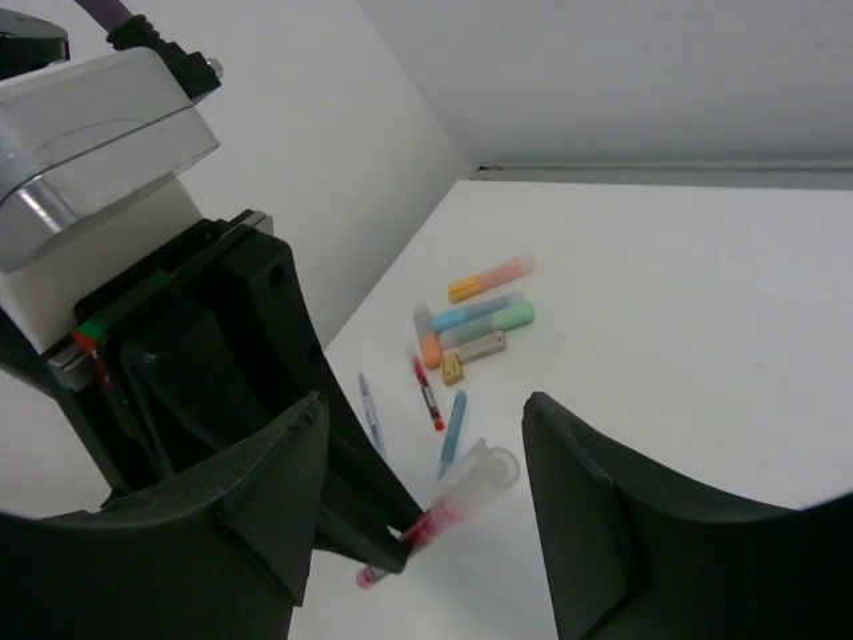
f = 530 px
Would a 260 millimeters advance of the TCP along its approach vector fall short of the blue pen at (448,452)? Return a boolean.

False

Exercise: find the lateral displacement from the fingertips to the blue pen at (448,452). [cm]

Roughly 1.8 centimeters right for the blue pen at (448,452).

